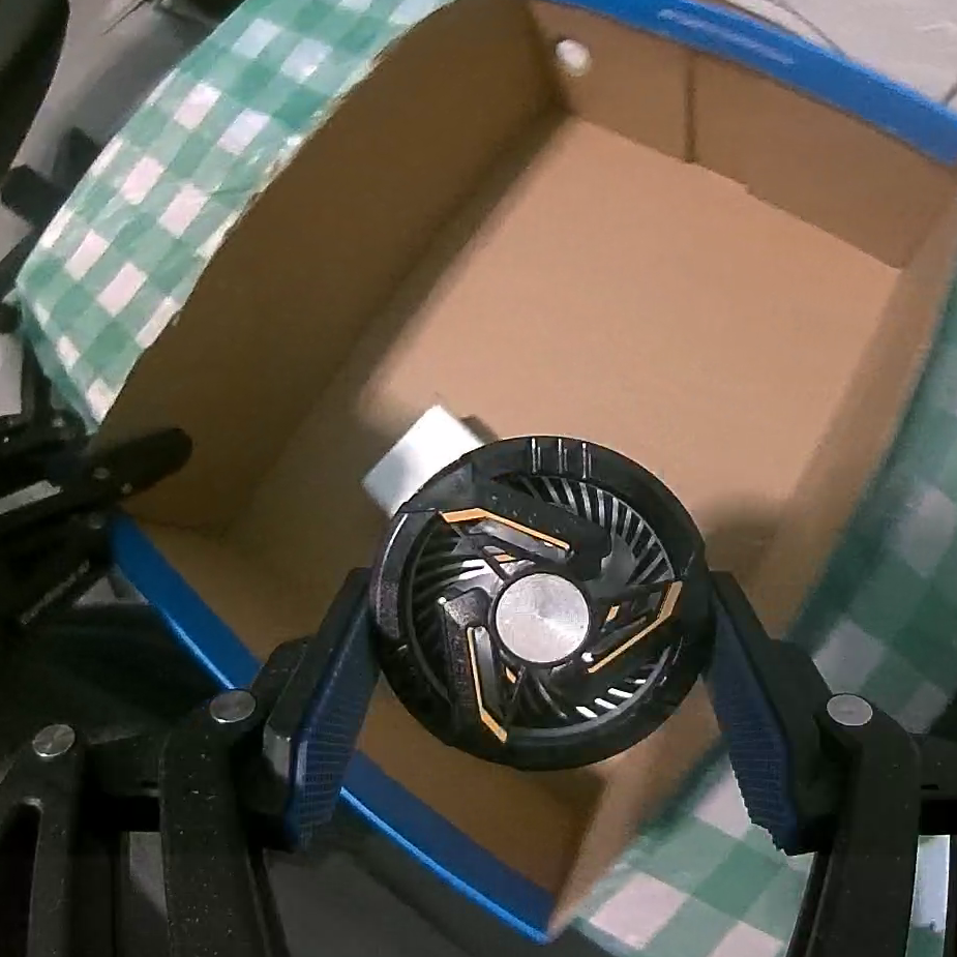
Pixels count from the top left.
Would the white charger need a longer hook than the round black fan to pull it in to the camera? Yes
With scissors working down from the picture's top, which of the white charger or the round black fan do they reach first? The white charger
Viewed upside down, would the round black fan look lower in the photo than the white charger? No
